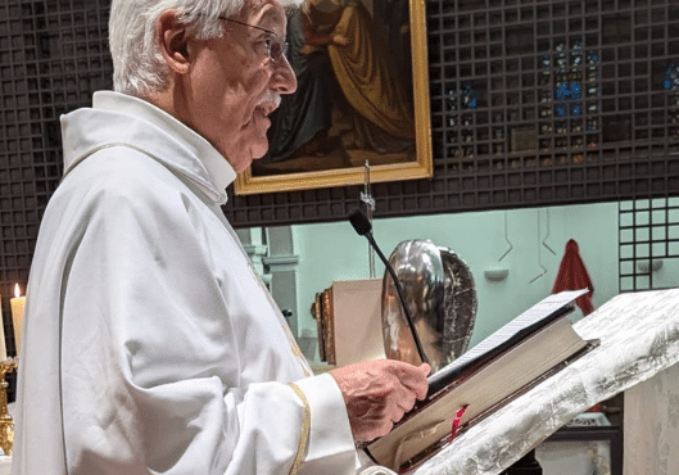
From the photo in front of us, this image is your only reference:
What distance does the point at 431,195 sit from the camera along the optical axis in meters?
4.82

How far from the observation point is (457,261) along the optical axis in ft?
8.50

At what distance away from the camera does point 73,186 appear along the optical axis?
1.06m

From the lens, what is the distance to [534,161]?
469 centimetres

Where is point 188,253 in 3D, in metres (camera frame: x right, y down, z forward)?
(-0.19, 0.02, 1.03)

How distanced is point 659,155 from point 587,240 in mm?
4451

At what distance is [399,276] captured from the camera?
8.00 feet

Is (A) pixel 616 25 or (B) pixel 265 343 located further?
(A) pixel 616 25

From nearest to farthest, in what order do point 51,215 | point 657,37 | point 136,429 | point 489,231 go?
point 136,429 < point 51,215 < point 657,37 < point 489,231

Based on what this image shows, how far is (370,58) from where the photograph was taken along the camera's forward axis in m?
4.75

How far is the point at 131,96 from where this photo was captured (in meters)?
1.20

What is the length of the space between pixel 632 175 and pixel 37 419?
4.15 meters

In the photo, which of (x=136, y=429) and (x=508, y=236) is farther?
(x=508, y=236)

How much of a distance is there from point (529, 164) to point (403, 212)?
77cm

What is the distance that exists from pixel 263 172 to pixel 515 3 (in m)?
1.75

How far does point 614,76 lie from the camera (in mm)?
4542

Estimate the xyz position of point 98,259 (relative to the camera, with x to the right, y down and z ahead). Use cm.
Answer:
(-29, 3, 98)

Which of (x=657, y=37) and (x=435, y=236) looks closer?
(x=657, y=37)

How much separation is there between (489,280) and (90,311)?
828cm

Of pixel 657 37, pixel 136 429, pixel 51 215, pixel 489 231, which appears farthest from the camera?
pixel 489 231

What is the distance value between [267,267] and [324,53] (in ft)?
13.4

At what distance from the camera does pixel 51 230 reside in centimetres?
107

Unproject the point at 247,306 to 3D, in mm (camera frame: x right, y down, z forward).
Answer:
(-128, 95, 1124)
